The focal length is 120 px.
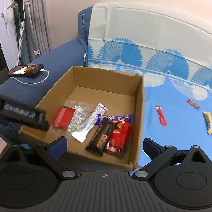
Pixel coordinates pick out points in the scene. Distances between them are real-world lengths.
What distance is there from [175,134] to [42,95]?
1.684 feet

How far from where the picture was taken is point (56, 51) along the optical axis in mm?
564

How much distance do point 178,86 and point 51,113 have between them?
0.656 meters

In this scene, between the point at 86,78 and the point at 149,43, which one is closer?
the point at 86,78

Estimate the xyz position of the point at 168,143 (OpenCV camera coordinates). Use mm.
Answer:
(219, 129, 372)

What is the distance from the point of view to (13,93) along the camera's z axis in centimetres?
32.1

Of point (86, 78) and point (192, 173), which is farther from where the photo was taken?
point (86, 78)

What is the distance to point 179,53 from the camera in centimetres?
57.1

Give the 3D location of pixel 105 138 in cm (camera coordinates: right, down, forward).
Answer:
(-0.3, 8.9, 33.2)

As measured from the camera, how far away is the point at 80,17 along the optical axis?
0.604 m

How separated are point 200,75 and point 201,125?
0.365m

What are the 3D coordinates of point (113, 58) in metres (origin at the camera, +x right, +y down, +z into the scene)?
(0.045, -0.288, 0.709)

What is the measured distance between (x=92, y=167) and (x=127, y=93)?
344mm

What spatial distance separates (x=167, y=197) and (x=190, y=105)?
60.4 cm

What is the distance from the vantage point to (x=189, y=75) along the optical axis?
61.1 centimetres

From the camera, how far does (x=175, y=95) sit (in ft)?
1.810

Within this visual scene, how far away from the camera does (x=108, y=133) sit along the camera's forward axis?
341mm

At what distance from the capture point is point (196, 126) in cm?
41.2

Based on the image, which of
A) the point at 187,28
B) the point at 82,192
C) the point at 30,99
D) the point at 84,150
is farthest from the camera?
the point at 187,28

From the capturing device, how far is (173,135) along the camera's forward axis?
0.393 meters

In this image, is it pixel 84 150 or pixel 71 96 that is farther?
pixel 71 96

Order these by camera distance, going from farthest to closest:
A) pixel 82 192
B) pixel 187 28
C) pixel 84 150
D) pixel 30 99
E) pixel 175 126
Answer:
pixel 187 28
pixel 175 126
pixel 30 99
pixel 84 150
pixel 82 192

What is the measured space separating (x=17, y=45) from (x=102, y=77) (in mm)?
864
